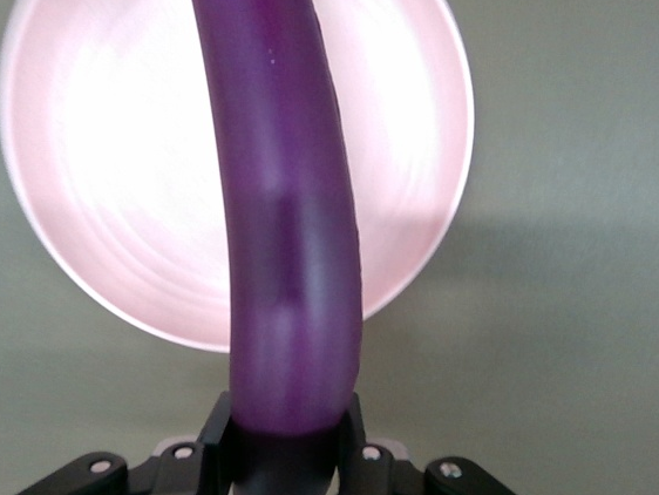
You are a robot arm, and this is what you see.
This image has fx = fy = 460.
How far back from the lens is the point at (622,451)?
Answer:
24.7 centimeters.
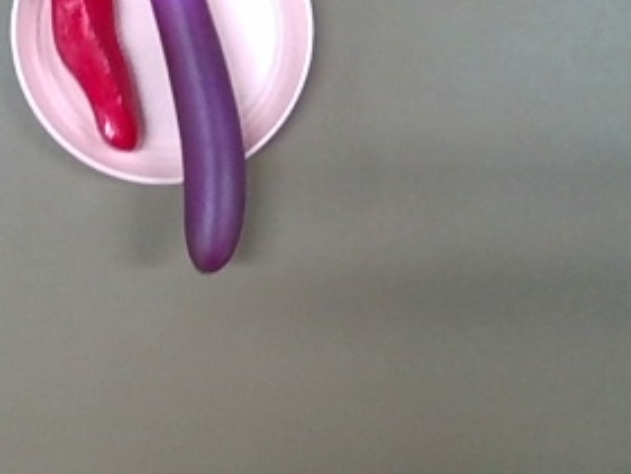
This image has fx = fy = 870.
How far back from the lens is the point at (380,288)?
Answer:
63.8 centimeters.
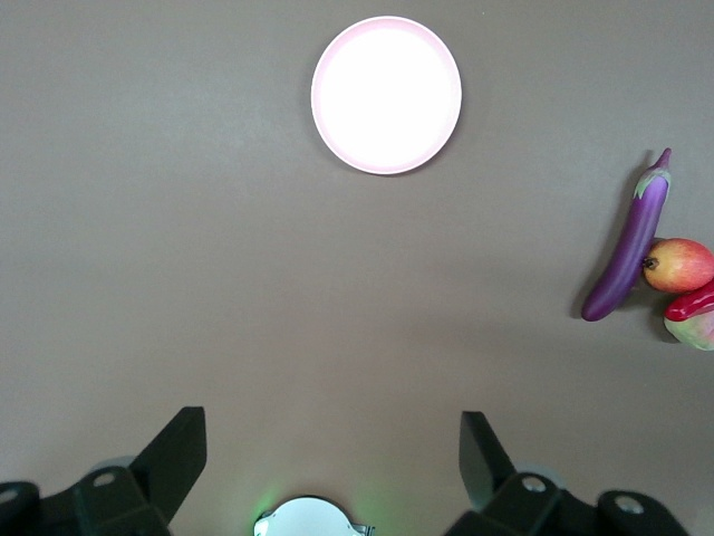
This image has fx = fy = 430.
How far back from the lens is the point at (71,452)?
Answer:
72.6 centimeters.
